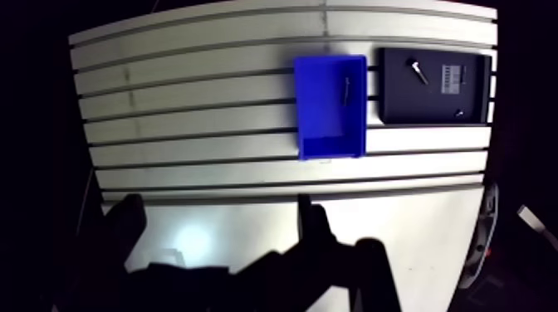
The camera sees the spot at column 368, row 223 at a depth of 58.4 cm.
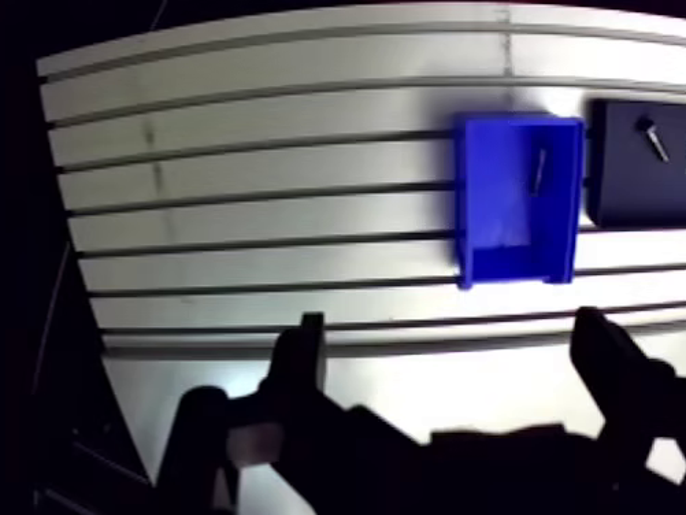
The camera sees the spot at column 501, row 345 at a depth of 54.7 cm.
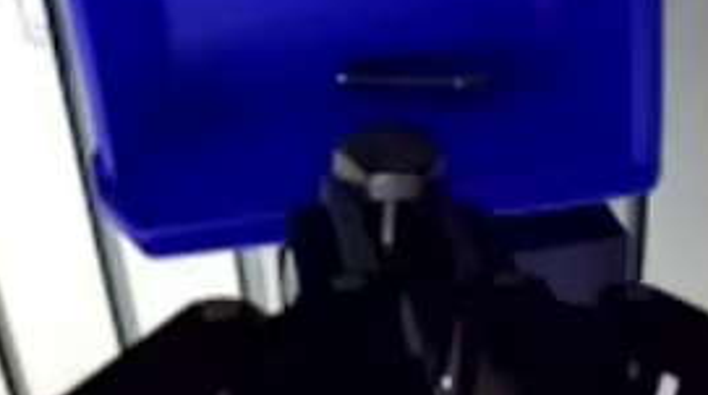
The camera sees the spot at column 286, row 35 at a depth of 32.9 cm.
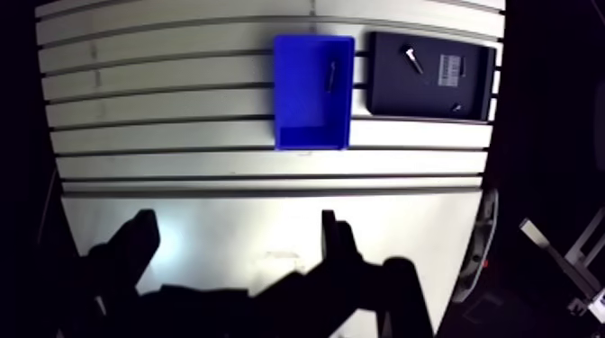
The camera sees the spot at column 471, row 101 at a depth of 51.7 cm.
